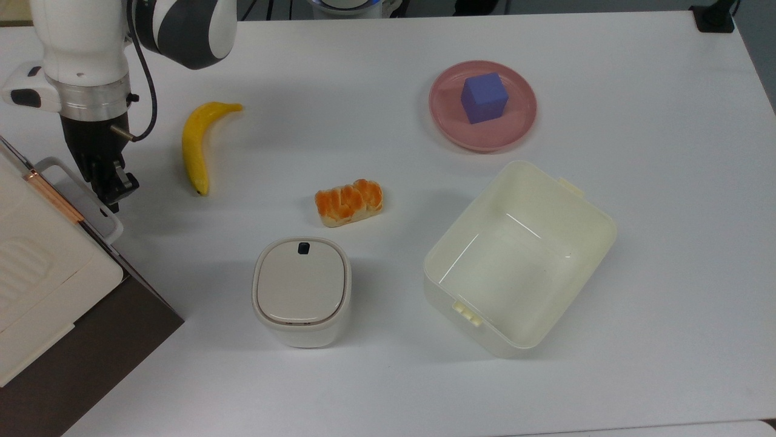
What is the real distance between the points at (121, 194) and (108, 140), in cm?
7.2
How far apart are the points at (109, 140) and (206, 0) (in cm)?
20.9
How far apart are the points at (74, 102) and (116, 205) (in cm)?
19.3
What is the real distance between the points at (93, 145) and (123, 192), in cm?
6.8
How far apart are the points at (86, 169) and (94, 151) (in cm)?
6.9
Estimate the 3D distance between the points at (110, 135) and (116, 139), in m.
0.013
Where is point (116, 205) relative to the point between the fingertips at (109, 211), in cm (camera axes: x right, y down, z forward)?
1.7, -0.8, -1.5
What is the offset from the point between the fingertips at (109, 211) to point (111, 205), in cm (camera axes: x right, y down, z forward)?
1.5, -0.8, -2.2
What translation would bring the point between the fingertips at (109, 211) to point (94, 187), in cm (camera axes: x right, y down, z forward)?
0.0, -3.2, -3.8
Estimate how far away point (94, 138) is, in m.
0.643
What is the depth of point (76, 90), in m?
0.590
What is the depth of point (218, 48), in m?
0.628
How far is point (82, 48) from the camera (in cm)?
56.1
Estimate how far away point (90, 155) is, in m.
0.658
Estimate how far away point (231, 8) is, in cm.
62.8
